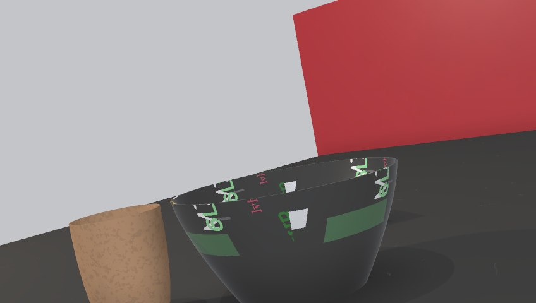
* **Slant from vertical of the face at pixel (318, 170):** 12°
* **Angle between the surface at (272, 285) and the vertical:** 28°
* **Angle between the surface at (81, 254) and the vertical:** 2°
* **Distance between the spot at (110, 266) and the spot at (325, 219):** 141 millimeters
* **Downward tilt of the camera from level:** 3°
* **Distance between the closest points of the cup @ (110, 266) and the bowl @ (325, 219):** 8 millimeters
